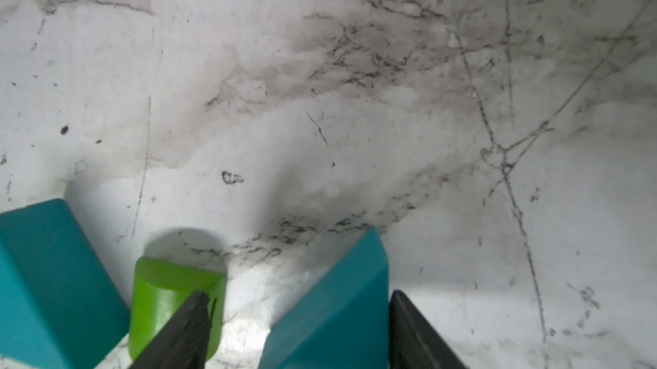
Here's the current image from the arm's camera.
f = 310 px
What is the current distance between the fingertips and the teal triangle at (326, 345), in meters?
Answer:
0.010 metres
